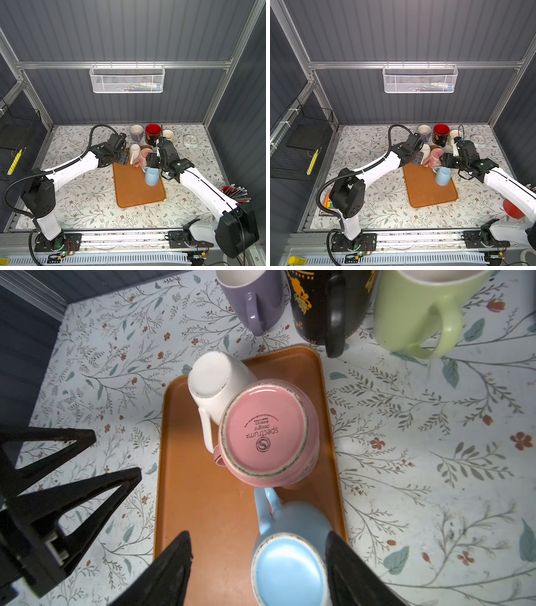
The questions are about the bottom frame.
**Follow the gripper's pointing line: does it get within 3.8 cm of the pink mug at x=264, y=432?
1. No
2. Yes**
2.

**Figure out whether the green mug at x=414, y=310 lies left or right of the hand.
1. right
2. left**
1.

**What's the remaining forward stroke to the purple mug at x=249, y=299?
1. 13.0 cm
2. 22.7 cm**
2.

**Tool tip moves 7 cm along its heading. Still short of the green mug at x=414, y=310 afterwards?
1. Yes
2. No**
1.

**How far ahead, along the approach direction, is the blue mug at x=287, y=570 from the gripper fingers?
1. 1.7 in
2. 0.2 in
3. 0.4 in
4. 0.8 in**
4.

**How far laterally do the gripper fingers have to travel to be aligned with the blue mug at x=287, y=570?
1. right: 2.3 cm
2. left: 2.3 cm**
1.

